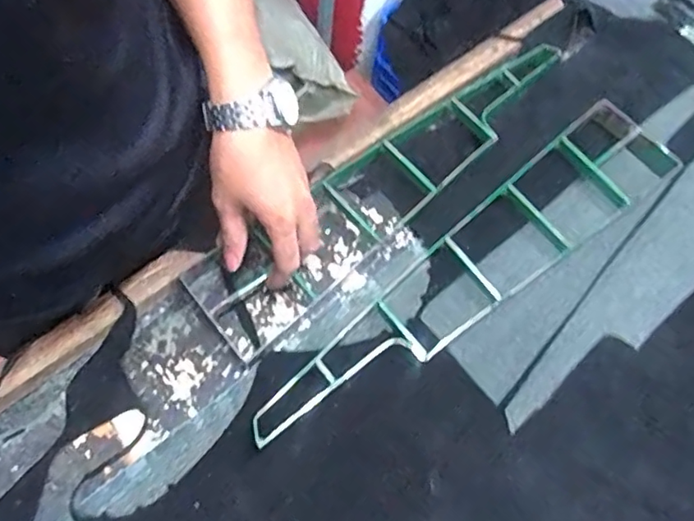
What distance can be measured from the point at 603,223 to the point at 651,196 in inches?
2.38

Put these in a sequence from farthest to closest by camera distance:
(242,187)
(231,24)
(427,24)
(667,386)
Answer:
(427,24), (667,386), (242,187), (231,24)

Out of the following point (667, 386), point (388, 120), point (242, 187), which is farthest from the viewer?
point (388, 120)

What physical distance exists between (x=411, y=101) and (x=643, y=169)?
25.4 centimetres

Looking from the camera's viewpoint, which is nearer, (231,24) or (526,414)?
(231,24)

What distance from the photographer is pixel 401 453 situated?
0.462m

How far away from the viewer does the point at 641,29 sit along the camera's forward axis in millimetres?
721

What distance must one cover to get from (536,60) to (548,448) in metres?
0.425

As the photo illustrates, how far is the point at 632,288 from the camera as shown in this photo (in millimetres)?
549

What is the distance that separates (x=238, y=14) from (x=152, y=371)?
0.306m

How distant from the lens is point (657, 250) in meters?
0.565

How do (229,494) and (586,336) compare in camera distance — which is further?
(586,336)

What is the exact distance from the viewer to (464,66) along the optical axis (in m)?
0.640

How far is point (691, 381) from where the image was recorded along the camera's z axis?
1.677 ft

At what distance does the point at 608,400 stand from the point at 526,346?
0.268ft

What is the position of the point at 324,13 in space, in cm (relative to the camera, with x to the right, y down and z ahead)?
(-6.3, -67.2, 154.6)

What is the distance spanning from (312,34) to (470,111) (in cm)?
102.0

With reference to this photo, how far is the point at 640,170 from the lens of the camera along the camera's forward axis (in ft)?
1.966

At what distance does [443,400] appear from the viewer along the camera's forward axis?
0.485 meters

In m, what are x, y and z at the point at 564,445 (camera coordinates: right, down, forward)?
(0.182, 0.155, 0.475)

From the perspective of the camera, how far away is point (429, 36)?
1.650 meters

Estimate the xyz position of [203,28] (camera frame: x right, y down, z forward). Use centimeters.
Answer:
(-10.2, -16.4, 40.2)

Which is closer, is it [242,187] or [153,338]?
[242,187]
